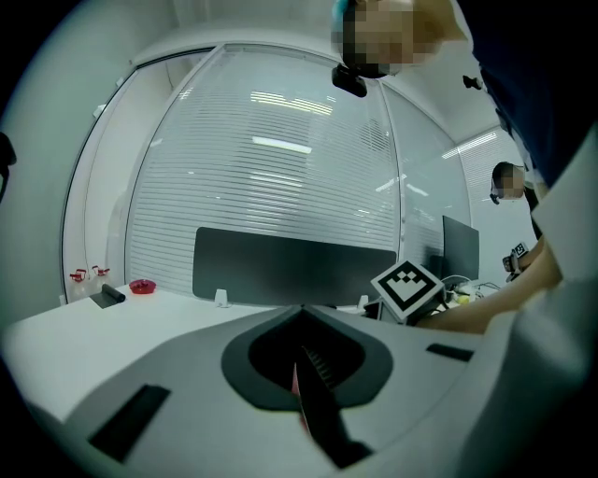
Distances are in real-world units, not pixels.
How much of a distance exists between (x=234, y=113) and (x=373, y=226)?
81.1 cm

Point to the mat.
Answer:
[297, 378]

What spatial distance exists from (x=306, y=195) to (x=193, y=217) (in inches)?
16.55

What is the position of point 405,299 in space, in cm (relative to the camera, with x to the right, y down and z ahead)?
(11.1, 6.6, 12.2)

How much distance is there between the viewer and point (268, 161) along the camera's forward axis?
499 millimetres

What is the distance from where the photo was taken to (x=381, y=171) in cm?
62.8

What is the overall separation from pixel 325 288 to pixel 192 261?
485 mm

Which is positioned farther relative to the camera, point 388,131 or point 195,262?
point 388,131

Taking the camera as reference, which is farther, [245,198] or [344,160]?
[344,160]

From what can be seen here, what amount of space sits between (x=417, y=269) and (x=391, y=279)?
1.37 inches

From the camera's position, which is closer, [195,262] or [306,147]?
[195,262]

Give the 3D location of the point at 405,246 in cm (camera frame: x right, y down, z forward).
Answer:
(55.6, 4.4, 64.0)

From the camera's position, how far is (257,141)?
49.1 cm

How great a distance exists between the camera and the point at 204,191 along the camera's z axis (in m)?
0.44

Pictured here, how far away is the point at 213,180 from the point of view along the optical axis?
0.45 metres

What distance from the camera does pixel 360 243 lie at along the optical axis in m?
0.57

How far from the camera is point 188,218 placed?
1.379ft

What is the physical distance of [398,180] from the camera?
2.123 feet
